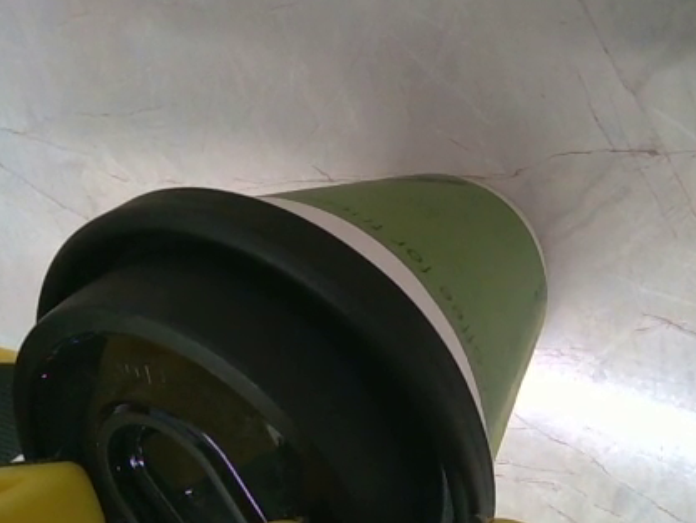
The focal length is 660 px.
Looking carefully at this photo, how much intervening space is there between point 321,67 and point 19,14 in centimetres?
13.1

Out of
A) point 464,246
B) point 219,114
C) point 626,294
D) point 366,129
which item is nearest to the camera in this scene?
point 464,246

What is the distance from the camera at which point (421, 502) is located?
0.307ft

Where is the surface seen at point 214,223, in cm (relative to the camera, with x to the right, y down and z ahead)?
(-1.9, -0.5, 9.4)

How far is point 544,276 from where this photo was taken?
184 mm

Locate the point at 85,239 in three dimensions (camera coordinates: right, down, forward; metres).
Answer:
(-0.041, -0.003, 0.105)

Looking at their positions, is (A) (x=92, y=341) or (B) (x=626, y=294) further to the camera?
(B) (x=626, y=294)

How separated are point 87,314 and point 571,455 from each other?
0.524 feet

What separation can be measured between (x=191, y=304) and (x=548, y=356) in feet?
0.45

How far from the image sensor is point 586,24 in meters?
0.17

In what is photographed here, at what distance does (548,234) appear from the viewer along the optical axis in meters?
0.18

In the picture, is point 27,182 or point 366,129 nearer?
point 366,129

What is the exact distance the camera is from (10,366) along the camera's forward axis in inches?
5.94

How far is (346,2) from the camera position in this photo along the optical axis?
7.68 inches

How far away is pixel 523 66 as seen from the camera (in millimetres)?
177

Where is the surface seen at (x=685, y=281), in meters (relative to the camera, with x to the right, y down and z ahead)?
(0.090, 0.005, 0.171)

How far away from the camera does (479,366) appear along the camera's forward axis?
0.11 metres

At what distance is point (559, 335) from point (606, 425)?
0.103 feet

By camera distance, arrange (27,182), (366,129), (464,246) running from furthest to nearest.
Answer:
(27,182) > (366,129) > (464,246)

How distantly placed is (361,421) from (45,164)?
0.23 m

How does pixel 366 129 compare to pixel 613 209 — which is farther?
pixel 366 129

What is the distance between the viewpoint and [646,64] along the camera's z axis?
6.39 inches
